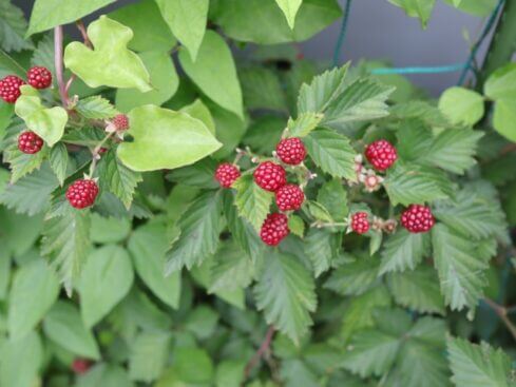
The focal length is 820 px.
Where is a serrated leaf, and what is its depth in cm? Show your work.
Position in the image: (286, 295)
Endpoints: (276, 253), (297, 342)
Size in pixels = √((297 - 276)² + (342 - 253)²) = 91 px
Physical size ≈ 4.2 cm
Depth = focal length · physical size / size in pixels = 820 · 4.2 / 91 = 37.8 cm
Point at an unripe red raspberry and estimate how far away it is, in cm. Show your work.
Position in the image: (82, 193)
Endpoints: (70, 201), (96, 184)
Size in pixels = √((96 - 70)² + (201 - 184)²) = 31 px
Physical size ≈ 1.2 cm
Depth = focal length · physical size / size in pixels = 820 · 1.2 / 31 = 31.7 cm
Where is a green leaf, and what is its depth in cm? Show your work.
Position in the image: (164, 139)
Endpoints: (118, 146), (214, 138)
Size in pixels = √((214 - 118)² + (146 - 138)²) = 96 px
Physical size ≈ 3.7 cm
Depth = focal length · physical size / size in pixels = 820 · 3.7 / 96 = 31.6 cm
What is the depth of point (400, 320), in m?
0.435
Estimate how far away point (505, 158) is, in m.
0.458
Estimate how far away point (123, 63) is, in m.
0.302
